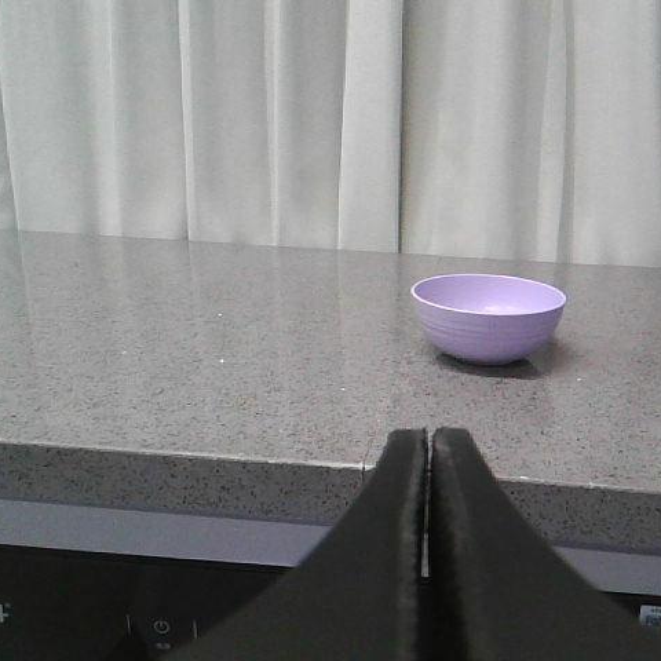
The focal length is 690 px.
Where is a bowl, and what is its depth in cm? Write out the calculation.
Pixel: (488, 317)
Edge pixels: (420, 319), (559, 319)
Apparent span = 559 - 420 = 139 px
True span ≈ 11.4 cm
Depth = focal length × true span / apparent span = 690 × 11.4 / 139 = 56.6 cm
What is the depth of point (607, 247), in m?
1.018
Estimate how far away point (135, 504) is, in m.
0.436
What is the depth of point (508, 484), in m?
0.408
